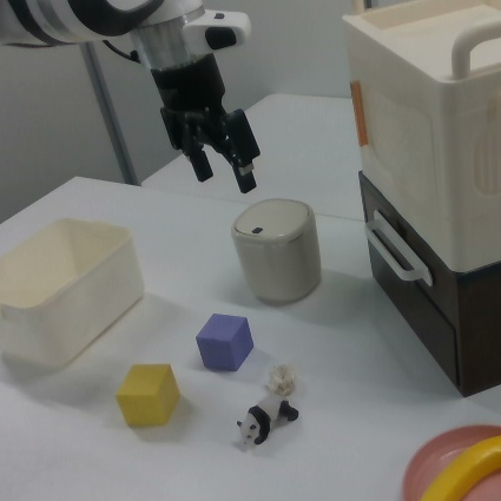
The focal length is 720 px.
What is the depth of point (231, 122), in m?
0.82
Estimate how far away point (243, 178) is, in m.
0.87
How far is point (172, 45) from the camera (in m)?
0.78
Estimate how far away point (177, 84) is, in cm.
80.9
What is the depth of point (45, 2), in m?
0.69
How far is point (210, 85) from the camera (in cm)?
82.5
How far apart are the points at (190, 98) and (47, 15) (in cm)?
17.3
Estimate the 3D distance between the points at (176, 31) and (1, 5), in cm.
17.1
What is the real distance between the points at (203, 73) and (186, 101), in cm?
3.7
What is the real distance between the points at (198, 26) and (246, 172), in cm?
17.6
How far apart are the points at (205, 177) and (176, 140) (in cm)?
6.0
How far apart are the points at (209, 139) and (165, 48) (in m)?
0.12
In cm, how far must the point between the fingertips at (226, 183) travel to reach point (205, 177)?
4.3
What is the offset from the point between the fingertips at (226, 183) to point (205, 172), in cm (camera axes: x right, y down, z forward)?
-3.2, -1.7, 2.5
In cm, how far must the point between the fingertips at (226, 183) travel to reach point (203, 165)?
4.7
